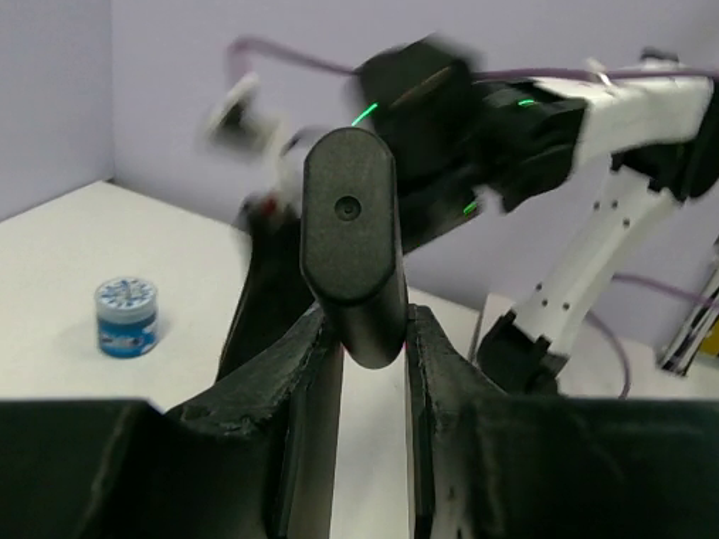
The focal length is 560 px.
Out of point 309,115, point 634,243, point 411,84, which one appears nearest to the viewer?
point 411,84

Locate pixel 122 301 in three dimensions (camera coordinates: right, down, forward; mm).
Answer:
(-258, 34, 627)

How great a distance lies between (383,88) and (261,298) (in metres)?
0.136

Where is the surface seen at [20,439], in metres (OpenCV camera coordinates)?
(-0.020, 0.010, 0.034)

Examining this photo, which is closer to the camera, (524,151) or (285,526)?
(285,526)

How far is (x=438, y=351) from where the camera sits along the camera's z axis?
10.4 cm

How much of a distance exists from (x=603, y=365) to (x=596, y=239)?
13.23 inches

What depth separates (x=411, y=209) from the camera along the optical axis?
0.337 metres

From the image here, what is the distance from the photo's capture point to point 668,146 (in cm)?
49.9

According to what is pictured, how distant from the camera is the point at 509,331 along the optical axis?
0.582 metres

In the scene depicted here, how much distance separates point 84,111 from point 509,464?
103.2 centimetres

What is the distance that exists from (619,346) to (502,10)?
20.58 inches

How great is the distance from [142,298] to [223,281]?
0.594 feet

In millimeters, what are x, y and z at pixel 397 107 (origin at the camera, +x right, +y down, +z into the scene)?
(21, -87, 294)

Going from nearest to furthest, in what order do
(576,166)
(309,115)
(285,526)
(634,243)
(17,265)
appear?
(285,526) → (576,166) → (634,243) → (17,265) → (309,115)

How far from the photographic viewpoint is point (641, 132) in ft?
1.412

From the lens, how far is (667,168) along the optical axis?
50.5 cm

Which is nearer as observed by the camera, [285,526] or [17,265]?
[285,526]

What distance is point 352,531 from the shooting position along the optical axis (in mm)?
511

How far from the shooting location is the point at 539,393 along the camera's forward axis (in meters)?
0.567

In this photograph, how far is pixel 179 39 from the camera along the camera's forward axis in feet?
2.880

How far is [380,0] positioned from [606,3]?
0.296 m

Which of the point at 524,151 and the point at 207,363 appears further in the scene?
the point at 207,363
